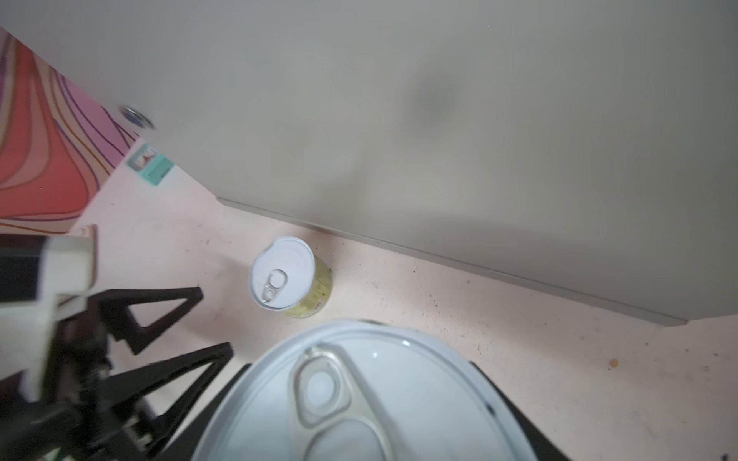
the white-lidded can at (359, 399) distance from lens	7 centimeters
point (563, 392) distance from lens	23 centimeters
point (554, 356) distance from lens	24 centimeters
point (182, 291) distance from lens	27 centimeters
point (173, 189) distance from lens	45 centimeters
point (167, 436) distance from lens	18 centimeters
